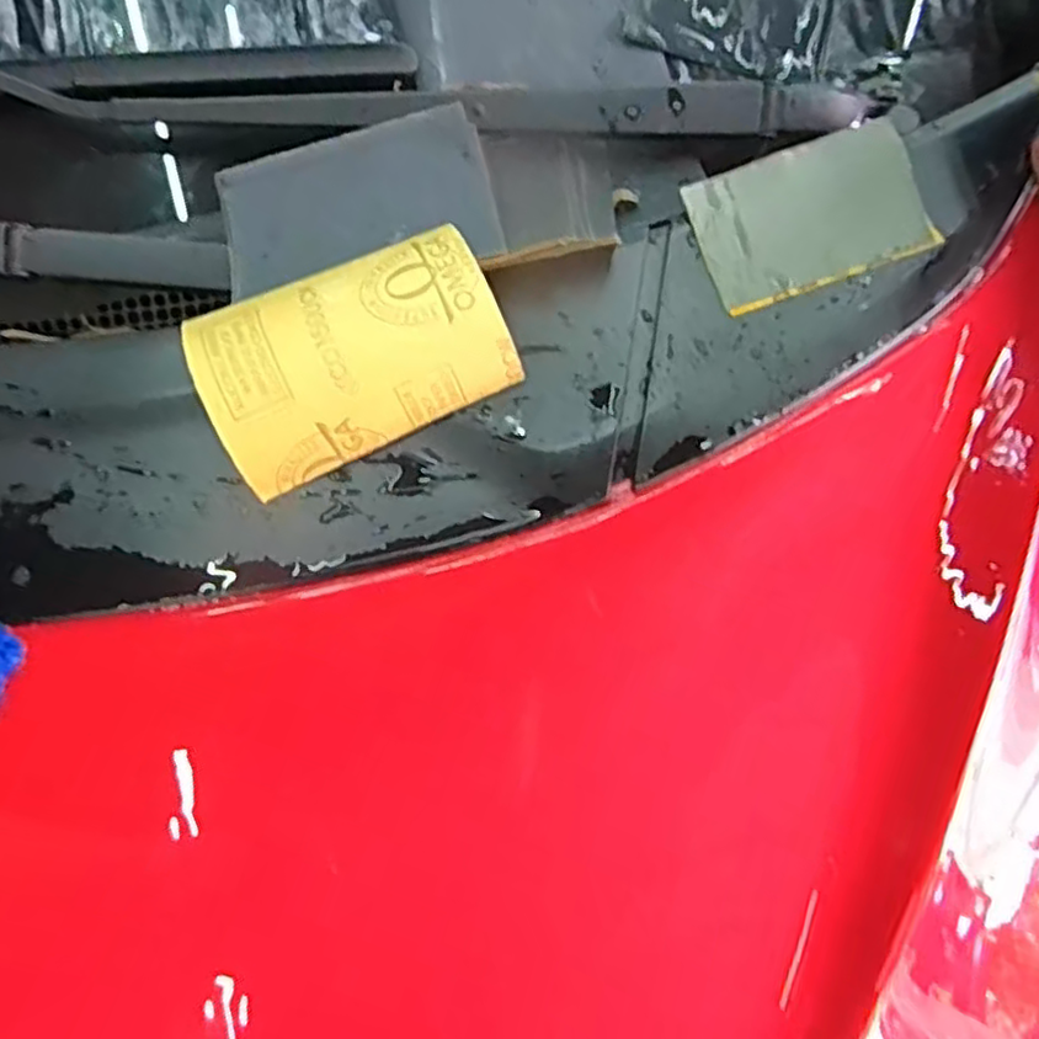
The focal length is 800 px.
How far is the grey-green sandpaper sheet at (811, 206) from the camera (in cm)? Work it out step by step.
Endpoints: (700, 254), (916, 179)
Physical size ≈ 11.6 cm
Size in the image = √((916 - 700)² + (254 - 179)²) = 229 px
Distance = focal length × physical size / size in the image = 800 × 11.6 / 229 = 40.5 cm
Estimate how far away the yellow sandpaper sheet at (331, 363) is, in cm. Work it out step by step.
Endpoints: (208, 419), (489, 287)
Physical size ≈ 14.8 cm
Size in the image = √((489 - 208)² + (419 - 287)²) = 310 px
Distance = focal length × physical size / size in the image = 800 × 14.8 / 310 = 38.2 cm
